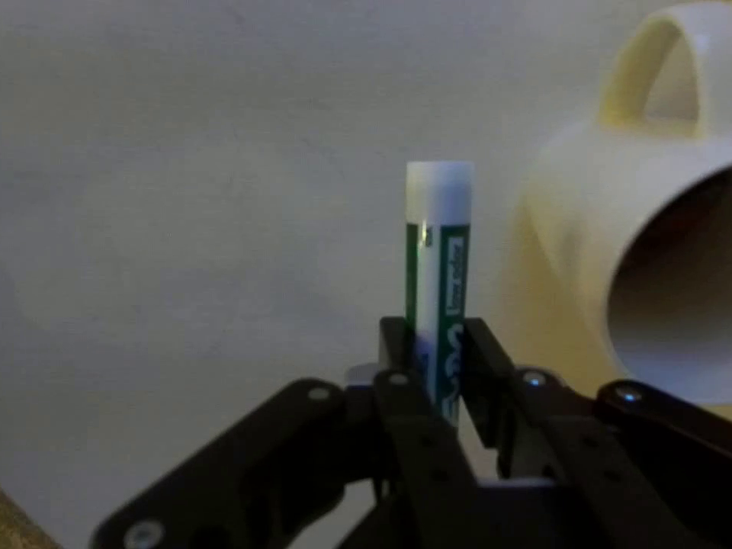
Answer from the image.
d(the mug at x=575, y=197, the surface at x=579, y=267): 1.2 inches.
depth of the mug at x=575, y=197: 8.0 inches.
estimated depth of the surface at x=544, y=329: 11.6 inches.
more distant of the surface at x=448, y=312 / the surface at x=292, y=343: The surface at x=292, y=343.
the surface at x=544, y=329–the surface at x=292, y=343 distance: 5.1 inches.
